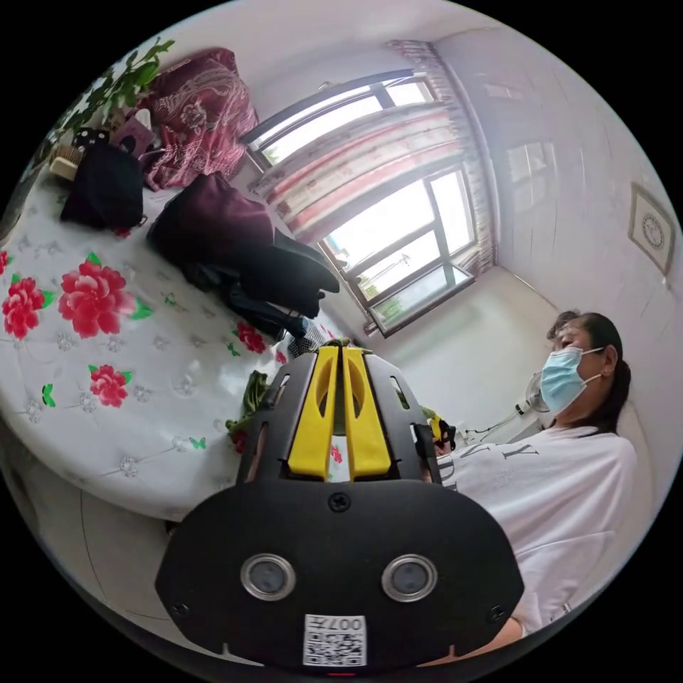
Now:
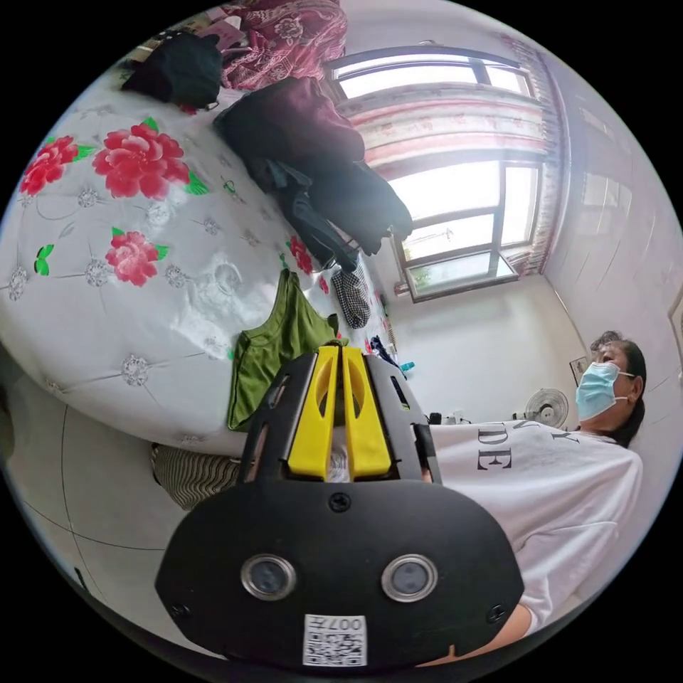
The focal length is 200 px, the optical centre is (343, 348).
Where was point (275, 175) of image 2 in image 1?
[208, 274]
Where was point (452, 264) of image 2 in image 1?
[411, 289]
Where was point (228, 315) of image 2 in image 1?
[189, 413]
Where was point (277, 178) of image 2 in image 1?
[210, 277]
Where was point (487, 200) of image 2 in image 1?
[423, 219]
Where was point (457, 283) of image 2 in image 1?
[420, 305]
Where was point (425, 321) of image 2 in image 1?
[402, 351]
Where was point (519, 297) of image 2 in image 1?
[483, 296]
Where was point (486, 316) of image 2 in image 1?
[457, 326]
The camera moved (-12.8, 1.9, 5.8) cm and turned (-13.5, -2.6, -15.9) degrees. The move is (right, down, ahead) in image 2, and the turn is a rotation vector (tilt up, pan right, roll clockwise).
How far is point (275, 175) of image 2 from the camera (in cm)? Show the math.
Same point in image 1: (208, 274)
Lens distortion: too large to triangulate
Depth by eye ≈ 42.3 cm
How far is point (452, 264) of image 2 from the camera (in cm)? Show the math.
Same point in image 1: (411, 289)
Lens distortion: too large to triangulate
Depth by eye ≈ 242.5 cm
